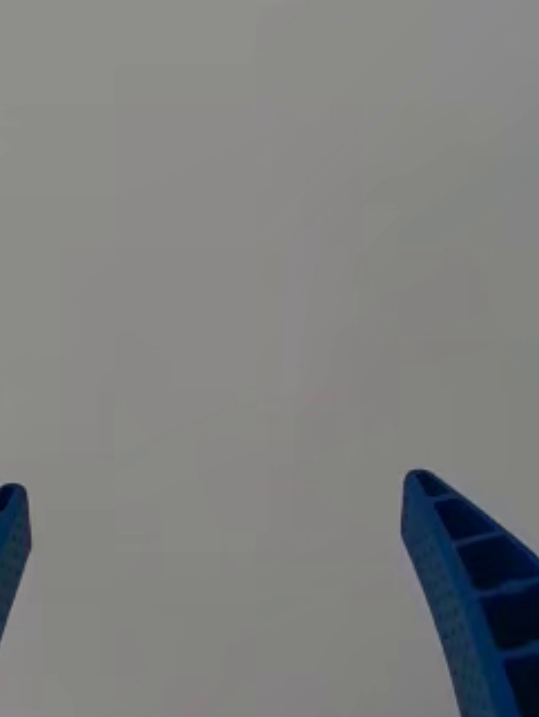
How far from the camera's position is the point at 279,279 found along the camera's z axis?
11.99 inches

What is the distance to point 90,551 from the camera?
1.303 ft

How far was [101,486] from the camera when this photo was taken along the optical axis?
1.252ft

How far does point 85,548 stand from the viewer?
1.307 ft

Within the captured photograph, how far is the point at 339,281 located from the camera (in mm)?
294

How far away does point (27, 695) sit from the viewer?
0.46m

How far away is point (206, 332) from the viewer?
327 millimetres
